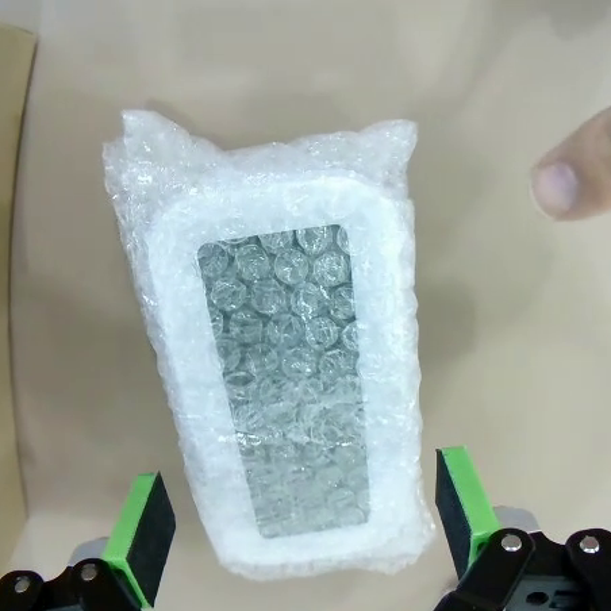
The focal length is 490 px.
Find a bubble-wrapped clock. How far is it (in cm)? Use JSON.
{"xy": [272, 253], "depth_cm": 12.9}
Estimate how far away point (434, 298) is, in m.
0.20
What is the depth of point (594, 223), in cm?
18.7
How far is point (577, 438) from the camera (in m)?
0.23
